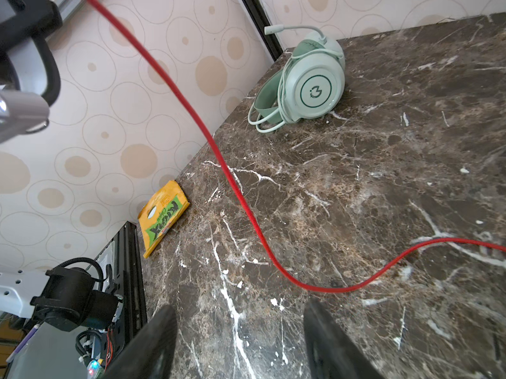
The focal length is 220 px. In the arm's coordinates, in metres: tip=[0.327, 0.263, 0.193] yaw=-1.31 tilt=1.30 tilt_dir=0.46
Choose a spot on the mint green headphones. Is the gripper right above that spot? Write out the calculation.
Mint green headphones: pixel (306, 87)
Where the gripper would land: (350, 366)
Error right in the picture ~ 0.068 m (as if seen from straight overhead; perspective puts the point's pixel left of the landing spot)
Error up in the picture ~ 0.344 m
Picture right, in the arm's axes = (cos(yaw), sin(yaw)) = (cos(-1.31), sin(-1.31)) = (0.258, -0.966)
Picture up, in the arm's axes = (-sin(yaw), cos(yaw)) = (0.966, 0.258)
Move = error right * picture right + error up * picture up = 0.068 * (0.258, -0.966) + 0.344 * (0.966, 0.258) = (0.350, 0.023) m
New position = tip + move = (0.327, 0.263) + (0.350, 0.023) = (0.677, 0.286) m
Distance to move = sqrt(0.350**2 + 0.023**2) = 0.351 m
Lined up (within 0.02 m)? 0.351 >= 0.02, so no
